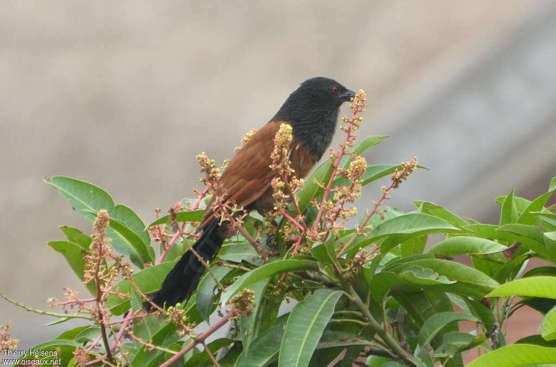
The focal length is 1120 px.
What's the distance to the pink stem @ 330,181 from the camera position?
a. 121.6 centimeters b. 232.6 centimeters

a

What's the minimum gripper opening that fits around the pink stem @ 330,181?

0.5 centimeters

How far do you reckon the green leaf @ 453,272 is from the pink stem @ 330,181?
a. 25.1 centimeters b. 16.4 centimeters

b

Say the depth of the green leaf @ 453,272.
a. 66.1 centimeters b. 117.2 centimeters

b

